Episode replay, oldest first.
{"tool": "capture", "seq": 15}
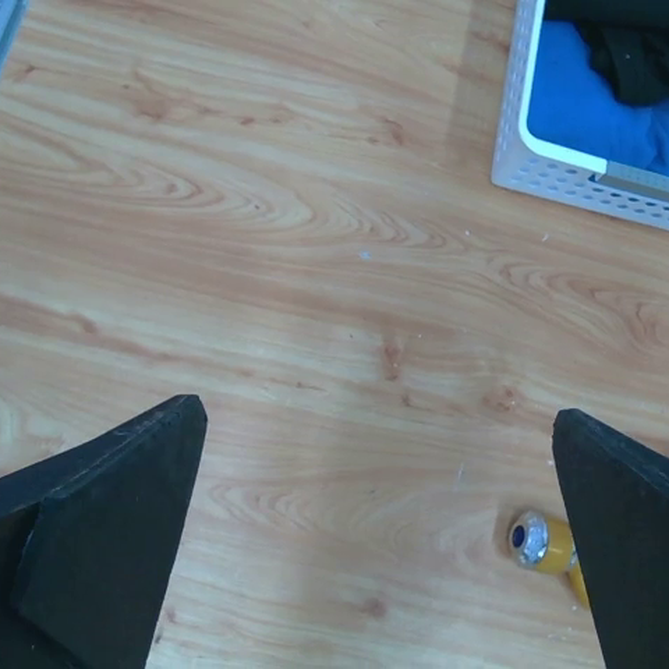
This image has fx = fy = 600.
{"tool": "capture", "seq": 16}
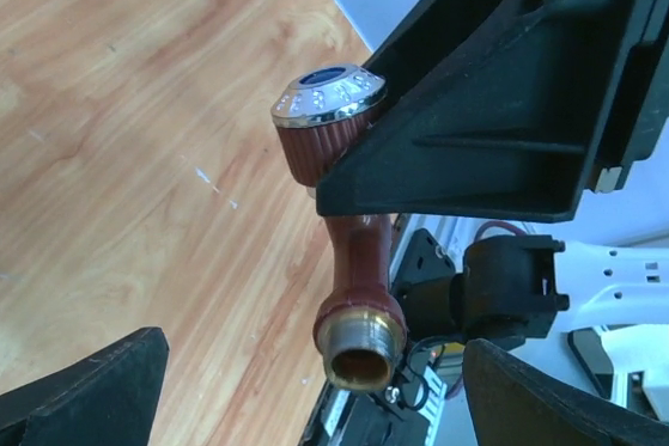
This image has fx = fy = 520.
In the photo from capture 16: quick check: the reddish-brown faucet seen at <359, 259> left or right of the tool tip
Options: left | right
right
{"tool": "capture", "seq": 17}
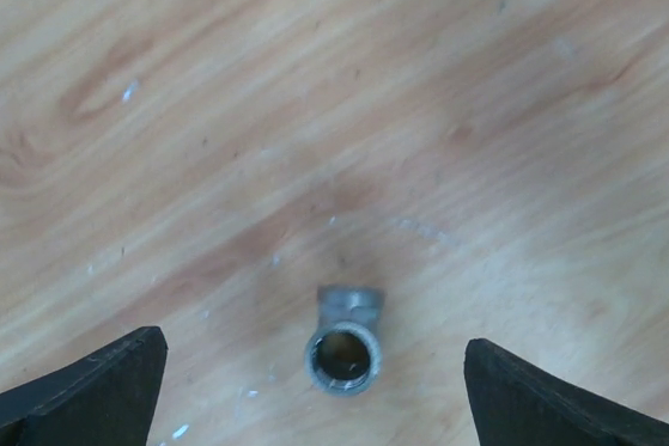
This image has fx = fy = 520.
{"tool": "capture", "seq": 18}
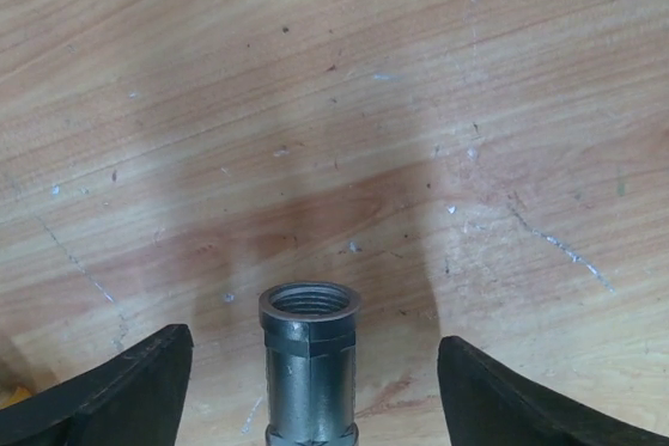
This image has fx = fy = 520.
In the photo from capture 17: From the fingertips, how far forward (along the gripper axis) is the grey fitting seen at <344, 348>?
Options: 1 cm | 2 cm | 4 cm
2 cm
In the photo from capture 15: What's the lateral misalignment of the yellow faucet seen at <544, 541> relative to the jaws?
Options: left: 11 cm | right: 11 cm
right: 11 cm
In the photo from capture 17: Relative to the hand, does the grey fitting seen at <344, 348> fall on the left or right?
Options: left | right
right
